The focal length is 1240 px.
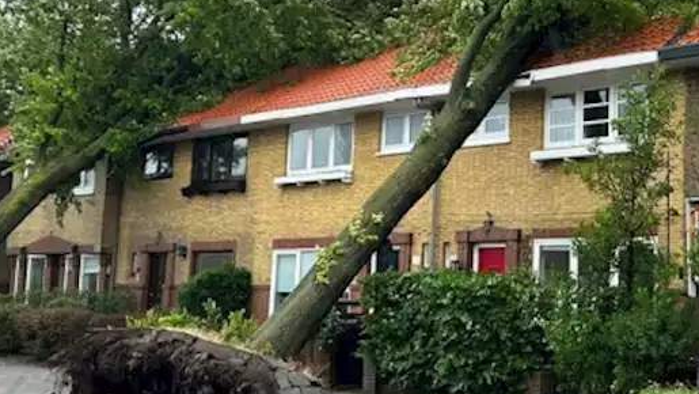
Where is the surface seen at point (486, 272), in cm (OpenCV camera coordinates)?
(218, 120, 1971)

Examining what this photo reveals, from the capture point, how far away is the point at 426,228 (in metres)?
23.8

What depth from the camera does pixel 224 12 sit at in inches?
1130

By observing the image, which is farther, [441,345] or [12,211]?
[12,211]

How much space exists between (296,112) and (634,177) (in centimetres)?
1114

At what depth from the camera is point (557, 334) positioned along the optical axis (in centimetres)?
1742

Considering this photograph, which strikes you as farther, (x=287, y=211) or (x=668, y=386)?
(x=287, y=211)

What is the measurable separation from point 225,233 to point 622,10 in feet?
43.0

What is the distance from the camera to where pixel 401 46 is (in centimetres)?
2648

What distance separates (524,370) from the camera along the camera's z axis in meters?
18.5

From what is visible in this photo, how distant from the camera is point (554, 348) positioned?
690 inches

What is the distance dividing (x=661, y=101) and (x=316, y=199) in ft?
36.9

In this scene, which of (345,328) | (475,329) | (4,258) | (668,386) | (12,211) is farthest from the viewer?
(4,258)

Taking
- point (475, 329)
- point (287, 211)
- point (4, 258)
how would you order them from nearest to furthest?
point (475, 329), point (287, 211), point (4, 258)

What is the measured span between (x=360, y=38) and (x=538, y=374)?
13.7m

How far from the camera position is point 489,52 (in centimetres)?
2049

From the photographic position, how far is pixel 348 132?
2629cm

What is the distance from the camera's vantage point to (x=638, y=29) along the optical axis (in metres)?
20.5

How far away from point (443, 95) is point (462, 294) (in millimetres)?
5174

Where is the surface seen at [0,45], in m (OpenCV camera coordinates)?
(-9.84, -4.38, 36.97)

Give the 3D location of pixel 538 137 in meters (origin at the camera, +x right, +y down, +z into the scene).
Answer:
(3.29, -1.02, 21.46)

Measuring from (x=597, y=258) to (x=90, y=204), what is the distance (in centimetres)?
2087

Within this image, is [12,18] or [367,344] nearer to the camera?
[367,344]
